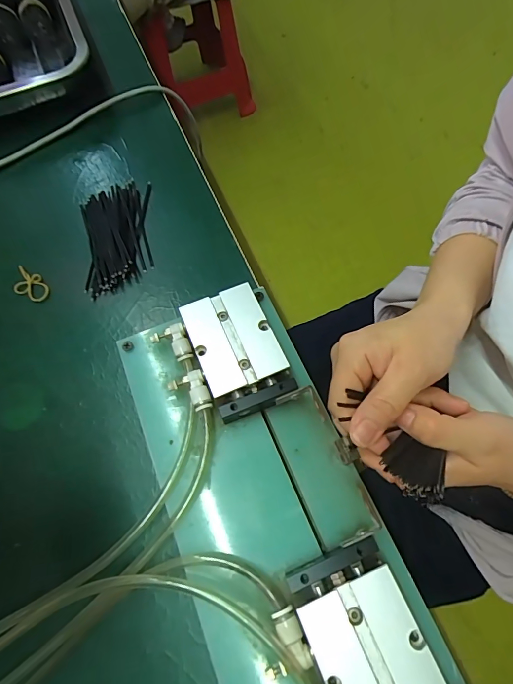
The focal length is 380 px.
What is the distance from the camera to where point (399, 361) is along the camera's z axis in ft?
0.767

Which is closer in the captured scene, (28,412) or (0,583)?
(0,583)

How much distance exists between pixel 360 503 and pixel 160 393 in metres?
0.150

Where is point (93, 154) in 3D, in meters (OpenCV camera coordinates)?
(-0.160, -0.185, 0.374)

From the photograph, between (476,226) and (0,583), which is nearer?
(0,583)

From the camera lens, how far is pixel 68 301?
12.48 inches

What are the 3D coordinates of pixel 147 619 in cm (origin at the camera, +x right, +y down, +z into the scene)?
(-6.5, 16.5, 22.7)

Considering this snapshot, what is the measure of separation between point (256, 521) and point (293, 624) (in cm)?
5.5

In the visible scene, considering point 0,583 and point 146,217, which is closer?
point 0,583

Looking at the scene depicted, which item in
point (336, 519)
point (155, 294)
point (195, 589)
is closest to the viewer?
point (195, 589)

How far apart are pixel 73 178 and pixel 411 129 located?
1.508m

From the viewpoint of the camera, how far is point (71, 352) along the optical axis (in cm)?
30.0

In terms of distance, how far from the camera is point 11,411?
282 millimetres

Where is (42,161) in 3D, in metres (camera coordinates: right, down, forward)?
(-0.210, -0.177, 0.373)

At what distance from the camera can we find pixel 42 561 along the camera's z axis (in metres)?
0.246

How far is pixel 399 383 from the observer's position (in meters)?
0.229

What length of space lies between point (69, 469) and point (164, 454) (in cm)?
7.5

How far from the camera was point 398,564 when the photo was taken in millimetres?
229

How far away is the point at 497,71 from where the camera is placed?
1.521 metres

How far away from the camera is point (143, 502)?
0.255 m

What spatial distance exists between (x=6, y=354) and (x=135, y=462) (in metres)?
0.140

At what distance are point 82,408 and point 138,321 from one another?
0.256 ft

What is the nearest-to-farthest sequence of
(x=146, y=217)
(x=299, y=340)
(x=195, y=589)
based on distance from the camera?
(x=195, y=589), (x=146, y=217), (x=299, y=340)
